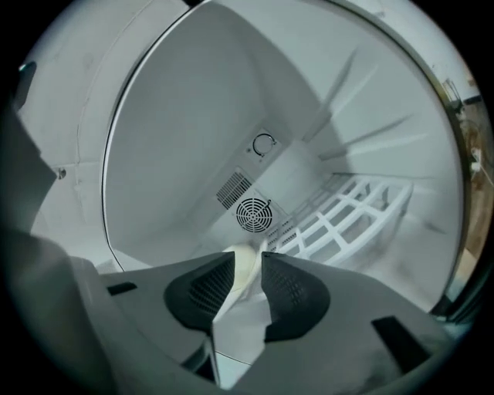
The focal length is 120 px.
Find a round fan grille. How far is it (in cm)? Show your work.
Position in the image: (255, 216)
Edge pixels: (236, 215), (272, 215)
Span in pixels = 272 − 236 = 36 px
True span ≈ 7.8 cm
Distance from the camera = focal length × true span ÷ span in pixels = 120 × 7.8 ÷ 36 = 26.0 cm
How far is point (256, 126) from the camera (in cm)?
20.7
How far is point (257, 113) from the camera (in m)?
0.172
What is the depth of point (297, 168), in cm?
20.9
